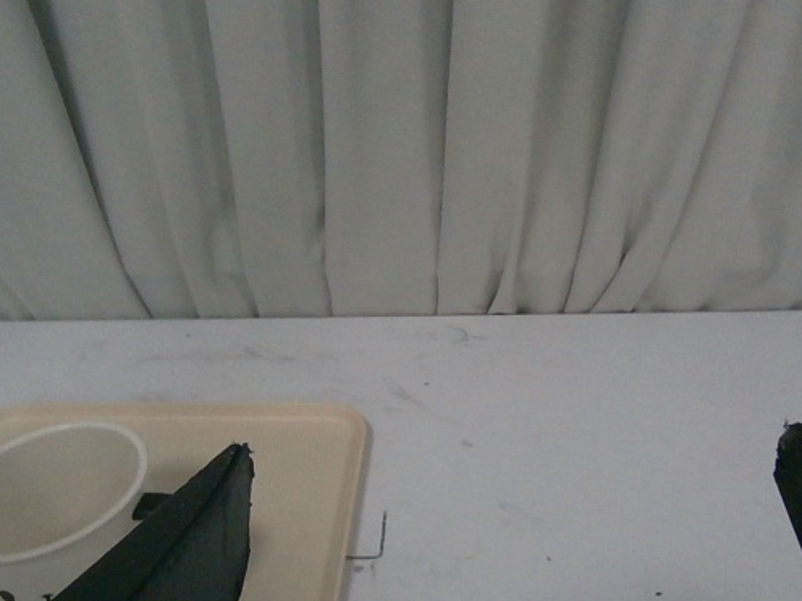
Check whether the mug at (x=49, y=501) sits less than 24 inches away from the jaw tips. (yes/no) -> yes
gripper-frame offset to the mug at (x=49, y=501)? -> 9.2 inches to the left, then 8.6 inches down, then 7.4 inches forward
